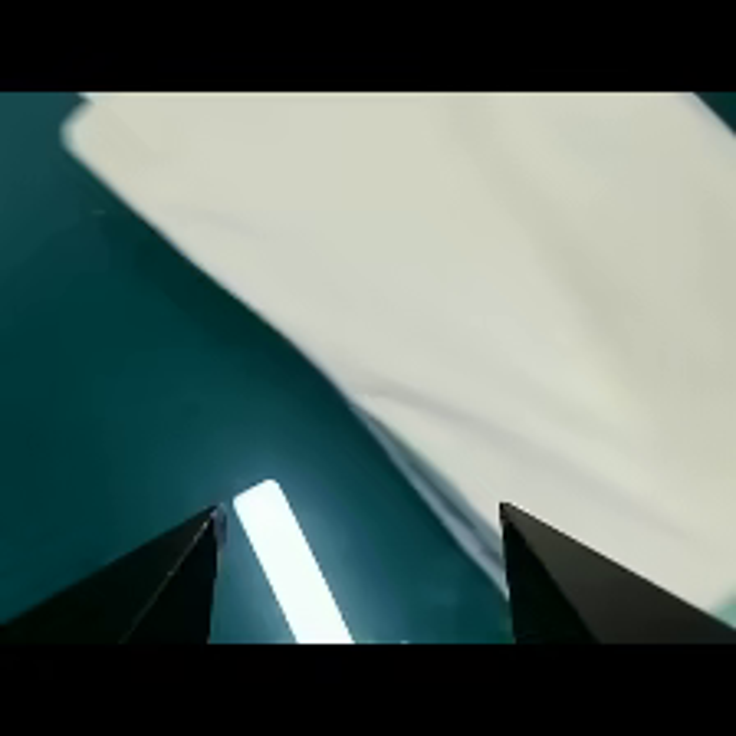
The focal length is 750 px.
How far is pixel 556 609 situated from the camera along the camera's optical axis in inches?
5.39

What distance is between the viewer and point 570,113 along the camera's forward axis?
0.365 m

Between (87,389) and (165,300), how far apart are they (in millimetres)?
65

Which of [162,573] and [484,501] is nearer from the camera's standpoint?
[162,573]

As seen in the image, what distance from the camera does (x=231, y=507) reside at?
1.289 feet

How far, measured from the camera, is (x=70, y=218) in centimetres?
41.6

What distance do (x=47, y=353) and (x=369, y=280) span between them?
0.607 feet

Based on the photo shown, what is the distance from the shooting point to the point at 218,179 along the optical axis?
1.213 ft

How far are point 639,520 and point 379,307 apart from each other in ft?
0.505

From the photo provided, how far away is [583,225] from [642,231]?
0.027 metres

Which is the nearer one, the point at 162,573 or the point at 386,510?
the point at 162,573

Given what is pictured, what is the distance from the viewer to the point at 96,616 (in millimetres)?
110

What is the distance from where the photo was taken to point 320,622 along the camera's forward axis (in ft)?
1.255

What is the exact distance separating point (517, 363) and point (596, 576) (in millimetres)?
237

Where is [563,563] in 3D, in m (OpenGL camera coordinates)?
(0.044, -0.028, -0.136)

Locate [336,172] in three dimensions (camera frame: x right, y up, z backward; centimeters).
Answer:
(0.8, 11.4, -36.1)

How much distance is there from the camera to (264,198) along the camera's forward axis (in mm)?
365

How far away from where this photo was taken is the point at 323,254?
14.25 inches

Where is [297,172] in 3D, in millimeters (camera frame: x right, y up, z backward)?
(-11, 114, -364)

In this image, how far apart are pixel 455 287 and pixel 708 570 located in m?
0.170

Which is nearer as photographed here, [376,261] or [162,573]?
[162,573]
